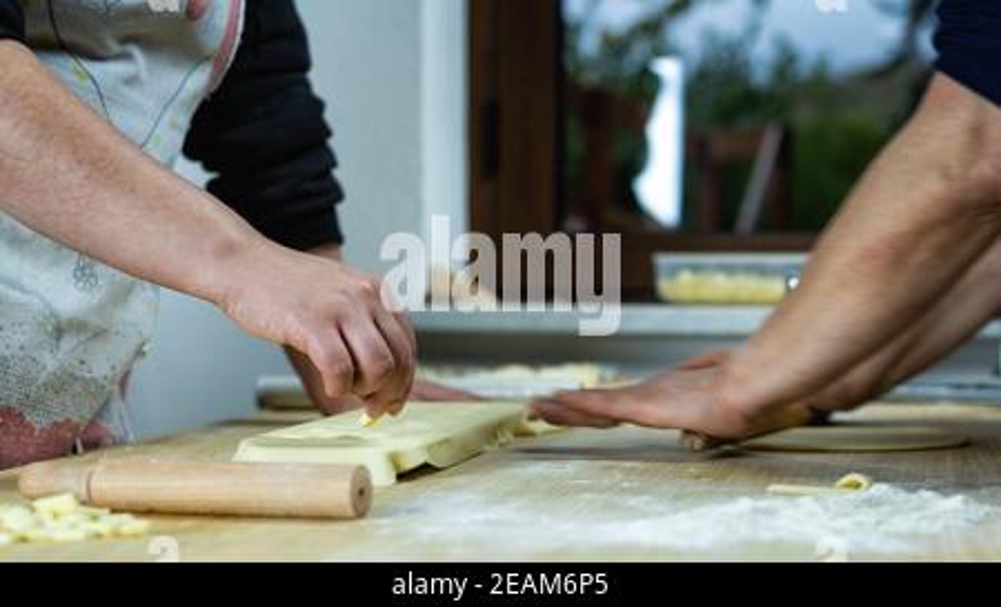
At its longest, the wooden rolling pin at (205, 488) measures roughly 0.2 meters.
